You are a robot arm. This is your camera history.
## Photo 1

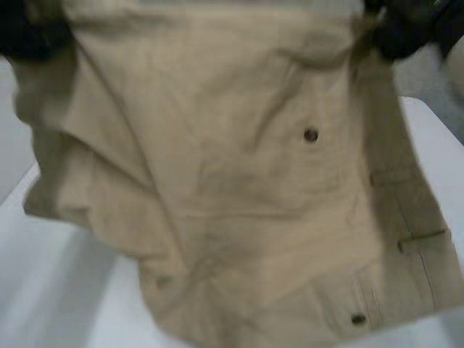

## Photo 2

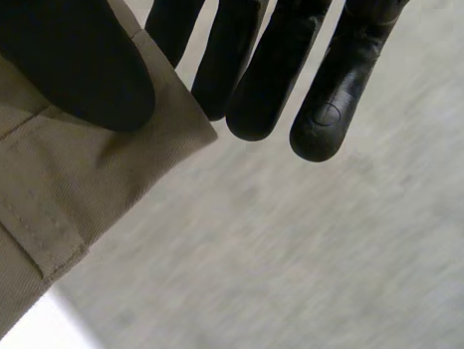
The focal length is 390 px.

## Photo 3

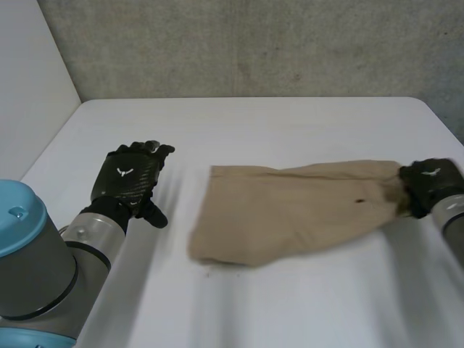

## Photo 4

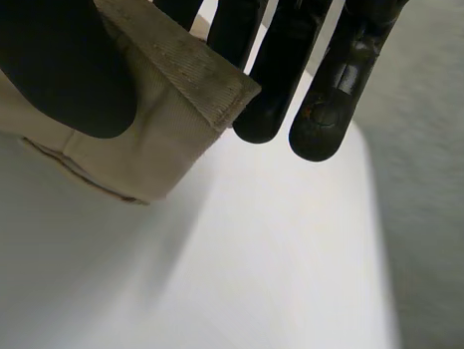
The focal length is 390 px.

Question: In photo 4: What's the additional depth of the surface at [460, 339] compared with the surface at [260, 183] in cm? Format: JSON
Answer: {"result_cm": 55.4}

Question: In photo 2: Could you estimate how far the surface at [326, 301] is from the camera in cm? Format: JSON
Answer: {"result_cm": 68.3}

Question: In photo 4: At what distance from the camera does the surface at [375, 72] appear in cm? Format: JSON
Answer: {"result_cm": 64.5}

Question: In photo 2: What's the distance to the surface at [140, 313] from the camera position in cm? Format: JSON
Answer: {"result_cm": 71.0}

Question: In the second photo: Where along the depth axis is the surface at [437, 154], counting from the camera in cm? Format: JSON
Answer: {"result_cm": 67.9}

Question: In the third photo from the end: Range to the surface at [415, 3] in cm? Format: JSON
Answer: {"result_cm": 69.3}

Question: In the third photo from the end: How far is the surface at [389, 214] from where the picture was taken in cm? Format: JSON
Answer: {"result_cm": 68.1}

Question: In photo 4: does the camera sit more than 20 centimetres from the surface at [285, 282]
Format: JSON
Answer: {"result": true}

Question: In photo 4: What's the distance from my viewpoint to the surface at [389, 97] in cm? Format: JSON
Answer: {"result_cm": 66.2}

